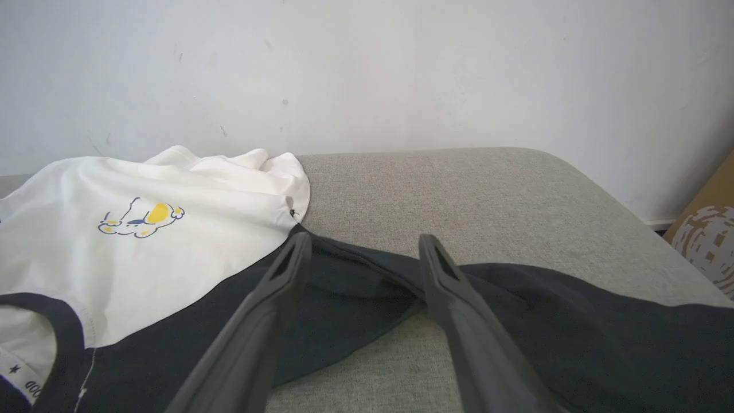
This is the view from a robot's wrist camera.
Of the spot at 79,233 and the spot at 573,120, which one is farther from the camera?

spot at 573,120

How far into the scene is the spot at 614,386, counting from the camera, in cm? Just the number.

14.9

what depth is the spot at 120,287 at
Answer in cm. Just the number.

21.4

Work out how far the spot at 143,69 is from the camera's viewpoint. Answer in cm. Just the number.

45.5

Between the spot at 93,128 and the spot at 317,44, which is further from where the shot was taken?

spot at 93,128

